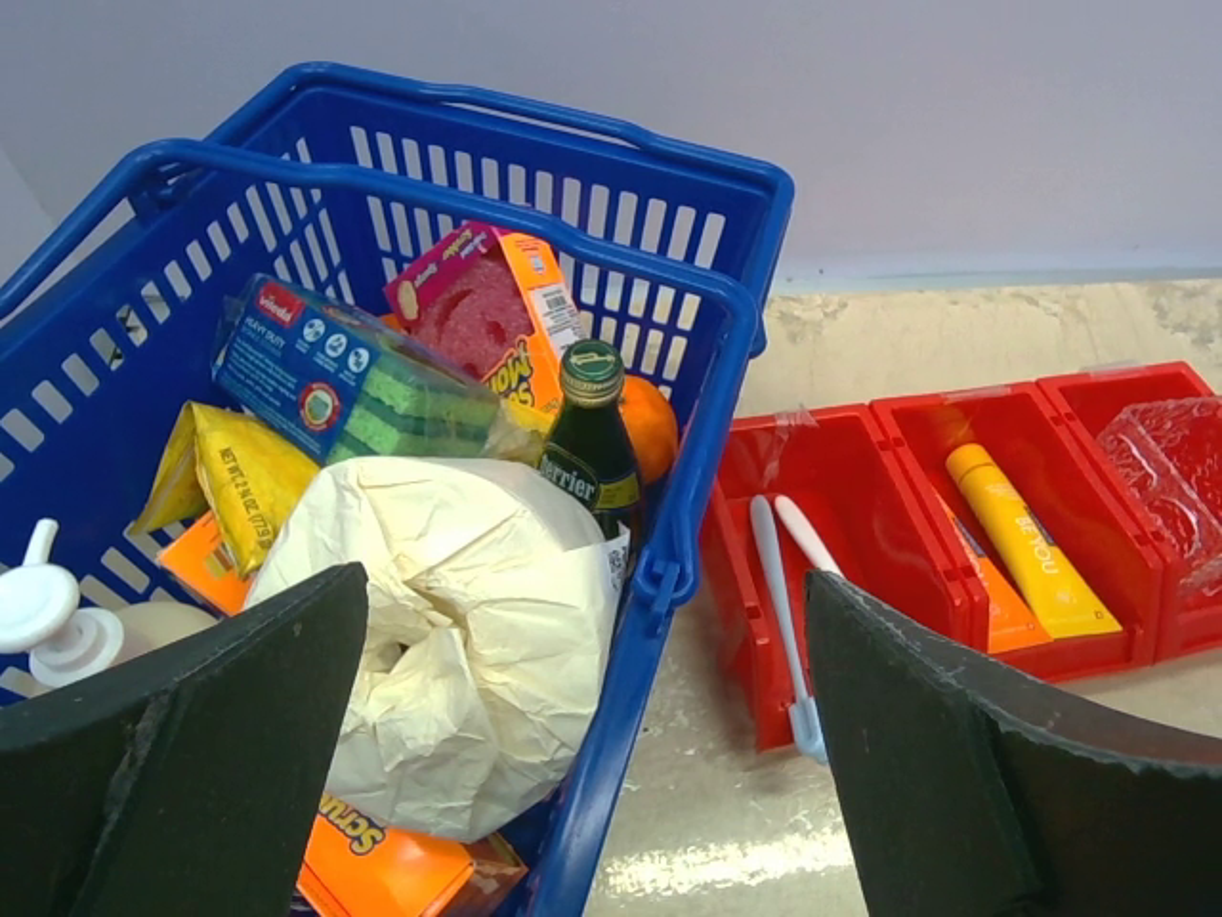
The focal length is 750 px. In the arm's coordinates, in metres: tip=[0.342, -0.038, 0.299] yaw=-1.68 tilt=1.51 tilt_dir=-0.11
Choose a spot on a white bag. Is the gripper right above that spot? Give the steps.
White bag: at (493, 587)
Where the gripper would land: (580, 728)
Gap right in the picture ≈ -0.026 m
Gap up in the picture ≈ 0.033 m
Picture right, in the arm's axes = (cos(yaw), sin(yaw)) = (cos(-1.68), sin(-1.68)) = (-0.109, -0.994)
Picture up, in the arm's axes = (-sin(yaw), cos(yaw)) = (0.994, -0.109)
Move = gap right × picture right + gap up × picture up = -0.026 × (-0.109, -0.994) + 0.033 × (0.994, -0.109) = (0.036, 0.022) m
New position = tip + move = (0.342, -0.038) + (0.036, 0.022) = (0.378, -0.016) m
Length of the move = √(0.036² + 0.022²) = 0.042 m
Lined up (within 0.02 m)? 0.042 ≥ 0.02, so no
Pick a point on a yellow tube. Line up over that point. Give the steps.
Yellow tube: at (1054, 587)
Where the gripper would land: (580, 728)
Gap right in the picture ≈ 0.274 m
Gap up in the picture ≈ 0.137 m
Picture right, in the arm's axes = (cos(yaw), sin(yaw)) = (cos(-1.68), sin(-1.68)) = (-0.109, -0.994)
Picture up, in the arm's axes = (-sin(yaw), cos(yaw)) = (0.994, -0.109)
Move = gap right × picture right + gap up × picture up = 0.274 × (-0.109, -0.994) + 0.137 × (0.994, -0.109) = (0.106, -0.287) m
New position = tip + move = (0.342, -0.038) + (0.106, -0.287) = (0.448, -0.325) m
Length of the move = √(0.106² + (-0.287)²) = 0.306 m
Lined up already (within 0.02 m)? 0.306 ≥ 0.02, so no
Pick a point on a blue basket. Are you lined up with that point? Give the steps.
Blue basket: at (104, 354)
Where the gripper would land: (580, 728)
Gap right in the picture ≈ -0.219 m
Gap up in the picture ≈ 0.173 m
Picture right, in the arm's axes = (cos(yaw), sin(yaw)) = (cos(-1.68), sin(-1.68)) = (-0.109, -0.994)
Picture up, in the arm's axes = (-sin(yaw), cos(yaw)) = (0.994, -0.109)
Move = gap right × picture right + gap up × picture up = -0.219 × (-0.109, -0.994) + 0.173 × (0.994, -0.109) = (0.196, 0.199) m
New position = tip + move = (0.342, -0.038) + (0.196, 0.199) = (0.538, 0.161) m
Length of the move = √(0.196² + 0.199²) = 0.279 m
Lined up (within 0.02 m)? 0.279 ≥ 0.02, so no
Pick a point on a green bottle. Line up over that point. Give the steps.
Green bottle: at (587, 459)
Where the gripper would land: (580, 728)
Gap right in the picture ≈ -0.001 m
Gap up in the picture ≈ 0.144 m
Picture right, in the arm's axes = (cos(yaw), sin(yaw)) = (cos(-1.68), sin(-1.68)) = (-0.109, -0.994)
Picture up, in the arm's axes = (-sin(yaw), cos(yaw)) = (0.994, -0.109)
Move = gap right × picture right + gap up × picture up = -0.001 × (-0.109, -0.994) + 0.144 × (0.994, -0.109) = (0.143, -0.015) m
New position = tip + move = (0.342, -0.038) + (0.143, -0.015) = (0.485, -0.053) m
Length of the move = √(0.143² + (-0.015)²) = 0.144 m
Lined up already (within 0.02 m)? 0.144 ≥ 0.02, so no
